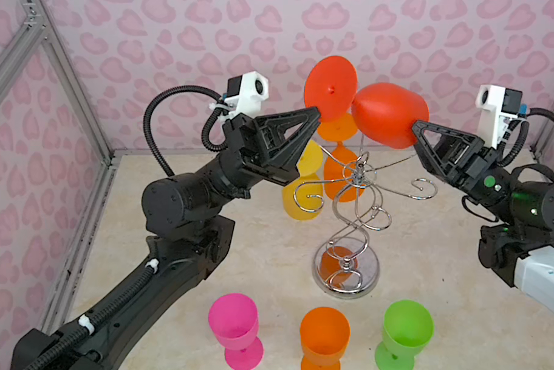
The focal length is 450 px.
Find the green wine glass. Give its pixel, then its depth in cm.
(409, 328), 80.7 cm
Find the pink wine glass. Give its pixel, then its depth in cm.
(233, 318), 79.2 cm
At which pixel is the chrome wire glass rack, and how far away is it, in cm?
(346, 266), 98.4 cm
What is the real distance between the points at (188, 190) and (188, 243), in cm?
9.2
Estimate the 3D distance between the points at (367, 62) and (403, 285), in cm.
51.4
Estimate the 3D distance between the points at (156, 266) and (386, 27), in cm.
74.3
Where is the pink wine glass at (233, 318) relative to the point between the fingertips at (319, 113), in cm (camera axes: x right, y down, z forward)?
-13.8, 31.3, 26.8
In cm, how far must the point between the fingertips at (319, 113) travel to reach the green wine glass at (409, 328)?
47.0
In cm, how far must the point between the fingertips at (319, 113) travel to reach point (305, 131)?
2.7
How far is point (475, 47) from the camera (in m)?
1.034
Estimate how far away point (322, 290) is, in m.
0.966
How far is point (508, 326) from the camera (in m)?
0.915
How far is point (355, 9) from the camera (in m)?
0.969
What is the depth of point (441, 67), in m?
1.078
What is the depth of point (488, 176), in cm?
59.0
